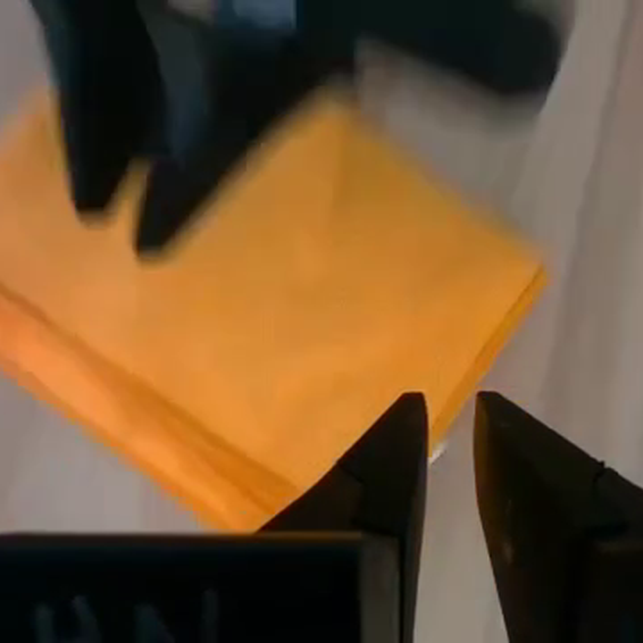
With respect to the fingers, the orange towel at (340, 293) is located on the left.
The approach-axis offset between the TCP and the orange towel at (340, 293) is 5 inches.
